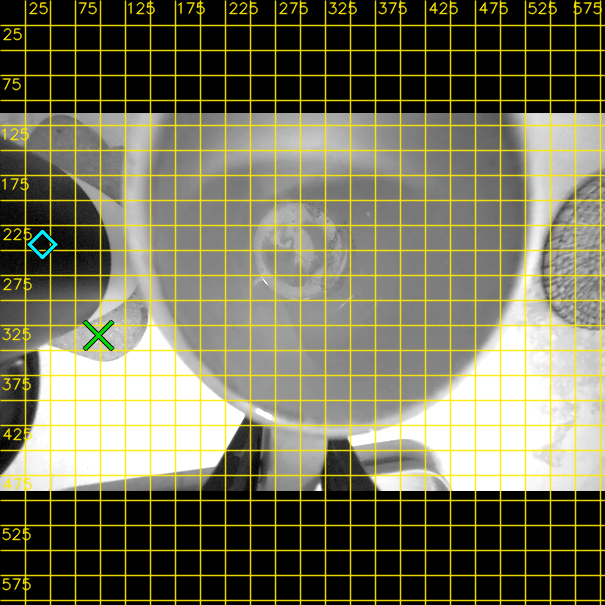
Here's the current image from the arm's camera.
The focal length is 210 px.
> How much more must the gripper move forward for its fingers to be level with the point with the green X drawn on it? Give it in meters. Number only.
0.046
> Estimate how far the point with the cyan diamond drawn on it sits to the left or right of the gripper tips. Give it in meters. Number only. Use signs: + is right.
-0.075
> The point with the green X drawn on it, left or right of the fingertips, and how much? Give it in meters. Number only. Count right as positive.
-0.117
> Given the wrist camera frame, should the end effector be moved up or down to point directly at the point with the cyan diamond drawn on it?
up
